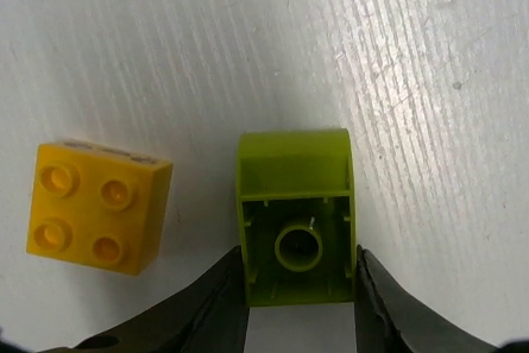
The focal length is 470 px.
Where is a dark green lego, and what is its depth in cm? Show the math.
Pixel: (294, 174)
Opposite edges: (293, 132), (300, 303)
Size in the image = sqrt((300 - 293)^2 + (303 - 132)^2) = 171 px
Physical size ≈ 4.8 cm
Depth = focal length * physical size / size in the image = 470 * 4.8 / 171 = 13.2 cm
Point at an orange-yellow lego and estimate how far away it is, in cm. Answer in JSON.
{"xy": [99, 197], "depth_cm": 12.3}
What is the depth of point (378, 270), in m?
0.123
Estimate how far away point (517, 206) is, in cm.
15.0
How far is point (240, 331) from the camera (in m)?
0.125
